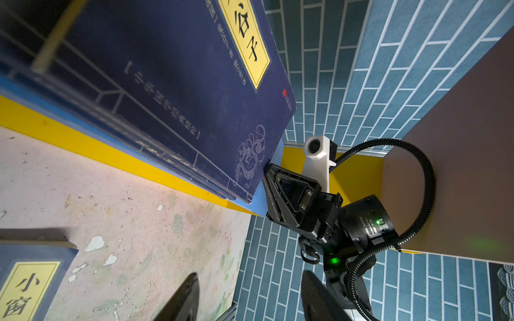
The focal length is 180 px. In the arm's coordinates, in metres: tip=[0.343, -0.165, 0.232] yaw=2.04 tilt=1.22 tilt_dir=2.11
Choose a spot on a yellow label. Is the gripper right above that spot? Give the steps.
Yellow label: pixel (238, 10)
Spot straight below the gripper: (18, 202)
Offset right in the picture ≈ 0.078 m
Offset up in the picture ≈ 0.132 m
Picture right, in the arm's axes = (cos(yaw), sin(yaw)) = (cos(2.04), sin(2.04)) = (-0.452, 0.892)
Picture up, in the arm's axes = (-sin(yaw), cos(yaw)) = (-0.892, -0.452)
Move = offset right · picture right + offset up · picture up = 0.078 · (-0.452, 0.892) + 0.132 · (-0.892, -0.452) = (-0.153, 0.010) m
New position = tip + move = (0.343, -0.165) + (-0.153, 0.010) = (0.190, -0.155) m
Length of the move = √((-0.153)² + 0.010²) = 0.153 m
Lined up (within 0.02 m)? 0.153 ≥ 0.02, so no
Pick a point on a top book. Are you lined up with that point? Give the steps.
Top book: pixel (170, 72)
Spot straight below the gripper: (18, 202)
Offset right in the picture ≈ 0.022 m
Offset up in the picture ≈ 0.093 m
Picture right, in the arm's axes = (cos(yaw), sin(yaw)) = (cos(2.04), sin(2.04)) = (-0.452, 0.892)
Picture up, in the arm's axes = (-sin(yaw), cos(yaw)) = (-0.892, -0.452)
Move = offset right · picture right + offset up · picture up = 0.022 · (-0.452, 0.892) + 0.093 · (-0.892, -0.452) = (-0.093, -0.022) m
New position = tip + move = (0.343, -0.165) + (-0.093, -0.022) = (0.250, -0.187) m
Length of the move = √((-0.093)² + (-0.022)²) = 0.096 m
Lined up (within 0.02 m)? 0.096 ≥ 0.02, so no
